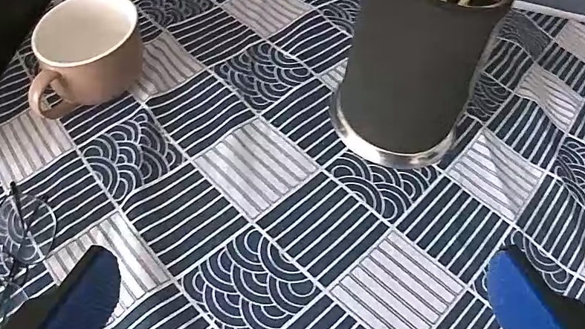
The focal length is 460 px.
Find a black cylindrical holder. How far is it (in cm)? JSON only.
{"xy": [399, 102], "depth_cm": 33.5}
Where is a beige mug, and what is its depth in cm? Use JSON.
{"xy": [85, 45], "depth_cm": 38.7}
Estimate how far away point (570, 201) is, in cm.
36.8
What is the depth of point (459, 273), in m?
0.320
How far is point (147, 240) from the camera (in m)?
0.316
